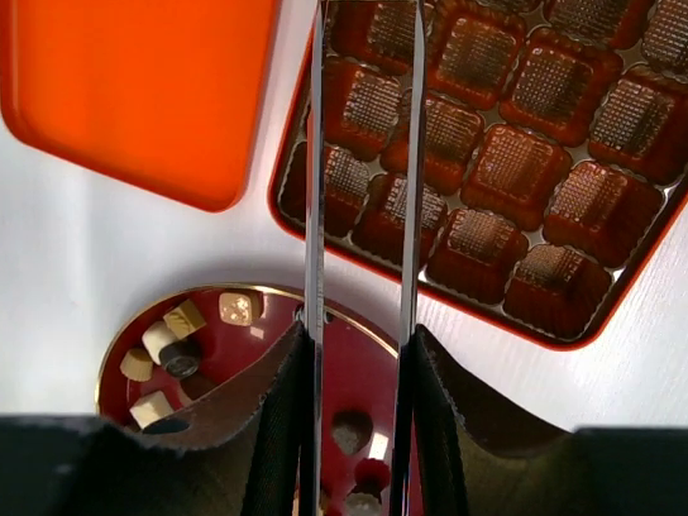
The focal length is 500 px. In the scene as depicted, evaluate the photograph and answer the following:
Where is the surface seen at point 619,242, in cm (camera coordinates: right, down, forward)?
(13.5, -0.8, 23.6)

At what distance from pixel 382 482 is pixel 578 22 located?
1.061ft

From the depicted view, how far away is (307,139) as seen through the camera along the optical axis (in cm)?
25.1

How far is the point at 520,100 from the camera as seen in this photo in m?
0.256

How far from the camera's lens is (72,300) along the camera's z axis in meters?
0.407

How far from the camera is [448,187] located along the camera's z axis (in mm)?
251

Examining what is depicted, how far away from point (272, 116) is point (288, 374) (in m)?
0.236

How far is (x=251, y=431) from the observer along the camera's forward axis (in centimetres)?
6.8

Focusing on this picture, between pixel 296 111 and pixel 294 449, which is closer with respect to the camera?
pixel 294 449

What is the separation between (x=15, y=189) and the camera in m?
0.385

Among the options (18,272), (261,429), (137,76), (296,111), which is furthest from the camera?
(18,272)

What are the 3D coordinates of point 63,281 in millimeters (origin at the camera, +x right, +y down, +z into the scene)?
(-223, 19, 403)

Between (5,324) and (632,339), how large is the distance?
49.1 cm

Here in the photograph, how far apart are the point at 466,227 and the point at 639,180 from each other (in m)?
0.094

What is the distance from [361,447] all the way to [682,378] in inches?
8.29

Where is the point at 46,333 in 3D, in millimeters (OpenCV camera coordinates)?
(-253, 64, 429)

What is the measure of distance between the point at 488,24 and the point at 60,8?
0.267 meters

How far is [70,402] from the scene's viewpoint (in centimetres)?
45.0

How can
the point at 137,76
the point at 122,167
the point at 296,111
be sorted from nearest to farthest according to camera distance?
the point at 296,111, the point at 137,76, the point at 122,167

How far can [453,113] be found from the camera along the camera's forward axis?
0.268m

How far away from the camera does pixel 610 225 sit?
25.4cm

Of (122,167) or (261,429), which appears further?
(122,167)

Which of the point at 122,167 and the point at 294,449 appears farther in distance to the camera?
the point at 122,167
